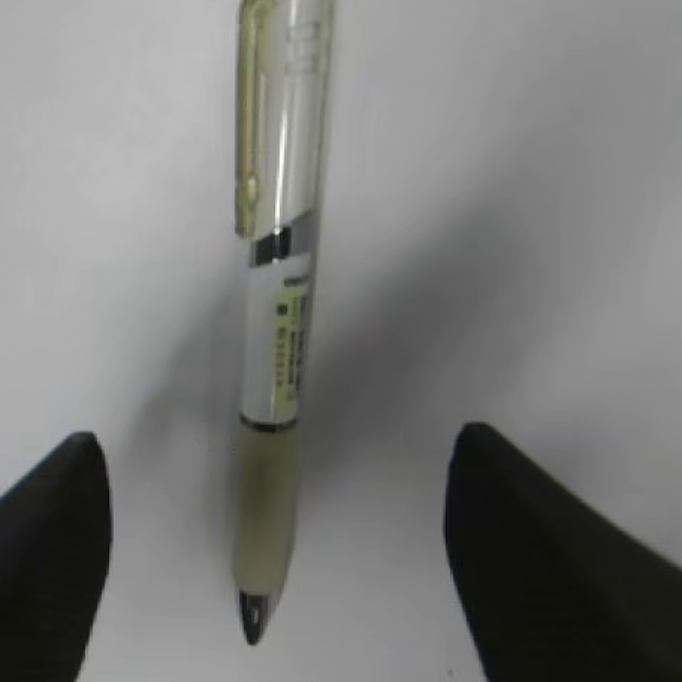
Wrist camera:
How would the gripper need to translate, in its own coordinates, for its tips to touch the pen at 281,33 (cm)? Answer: Move 0.1 cm to the right, 6.8 cm up and 3.1 cm forward.
